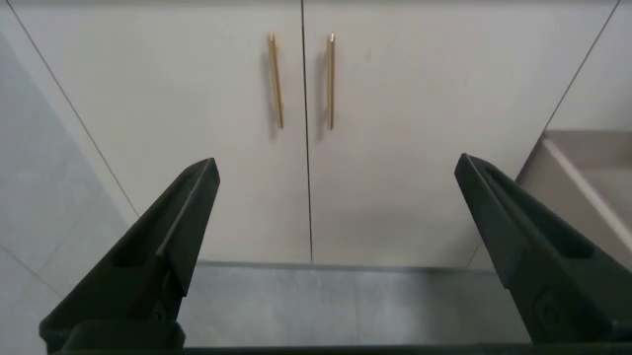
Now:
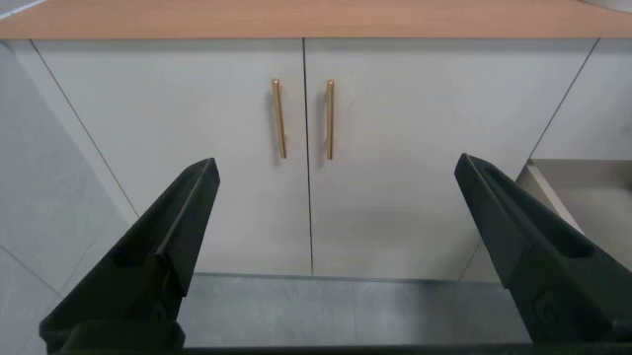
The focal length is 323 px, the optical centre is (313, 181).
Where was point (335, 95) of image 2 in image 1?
[335, 55]
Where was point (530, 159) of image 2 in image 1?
[545, 132]
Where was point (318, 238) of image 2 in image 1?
[317, 222]
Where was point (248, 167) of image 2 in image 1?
[243, 140]
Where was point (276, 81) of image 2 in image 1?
[272, 38]
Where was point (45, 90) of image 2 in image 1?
[22, 50]
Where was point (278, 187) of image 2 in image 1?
[275, 164]
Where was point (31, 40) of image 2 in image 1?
out of view
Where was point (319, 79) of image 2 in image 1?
[318, 35]
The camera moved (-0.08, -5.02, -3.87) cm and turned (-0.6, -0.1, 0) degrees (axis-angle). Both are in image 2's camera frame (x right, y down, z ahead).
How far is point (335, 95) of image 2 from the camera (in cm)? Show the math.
Same point in image 1: (335, 55)
Lens distortion: small
With the camera's turn undone = (335, 55) rotated by (0.6, 0.1, 0) degrees = (336, 51)
Shift in y = 51 - 95 = -44 px
Pixels from centre = 51 - 181 = -130 px
Depth = (focal length * move down - pixels from centre * move ahead) / shift = (323 * (-5.02) - (-130) * (-3.87)) / (-44) = (-1621.46 - 503.1) / (-44) = -2124.56 / (-44) = 48.3 cm
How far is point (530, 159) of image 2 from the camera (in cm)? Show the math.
Same point in image 1: (545, 132)
Lens distortion: small
With the camera's turn undone = (545, 132) rotated by (0.6, 0.1, 0) degrees = (546, 128)
Shift in y = 128 - 159 = -31 px
Pixels from centre = 128 - 181 = -53 px
Depth = (focal length * move down - pixels from centre * move ahead) / shift = (323 * (-5.02) - (-53) * (-3.87)) / (-31) = (-1621.46 - 205.11) / (-31) = -1826.57 / (-31) = 58.9 cm
